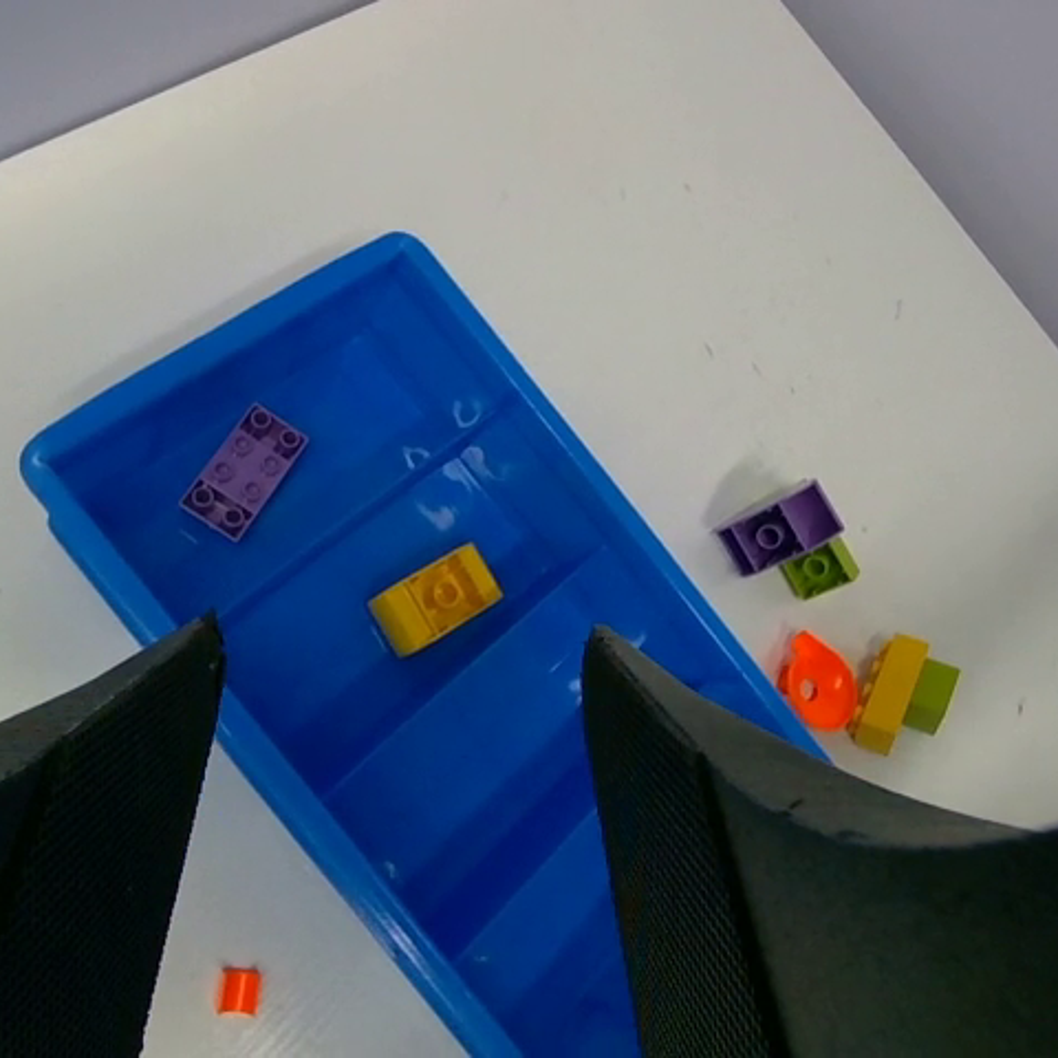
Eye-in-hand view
Input: After a horizontal mirror of the image, is the yellow lego at pixel (441,596) found to the left or right of the lime green lego at pixel (827,567)?
Output: right
Input: Suppose the lime green lego at pixel (827,567) was accidentally set down in the purple lego at pixel (245,472)'s spot. To return it, should it go left or right in this view?
Output: right
Input: Measured horizontally, which is nearer the right border of the photo: the yellow lego at pixel (441,596) or the purple lego at pixel (245,472)?
Output: the yellow lego
